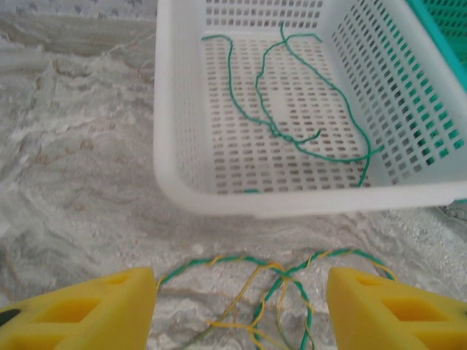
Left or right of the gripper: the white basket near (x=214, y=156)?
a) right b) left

b

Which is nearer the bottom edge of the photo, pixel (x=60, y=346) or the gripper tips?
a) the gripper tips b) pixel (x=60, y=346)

b

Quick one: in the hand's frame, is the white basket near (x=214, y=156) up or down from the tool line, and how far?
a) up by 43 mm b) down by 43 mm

b

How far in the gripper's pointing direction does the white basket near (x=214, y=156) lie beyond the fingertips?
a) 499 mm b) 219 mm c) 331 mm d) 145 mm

b

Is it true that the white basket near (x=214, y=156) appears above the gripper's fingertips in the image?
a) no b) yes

b

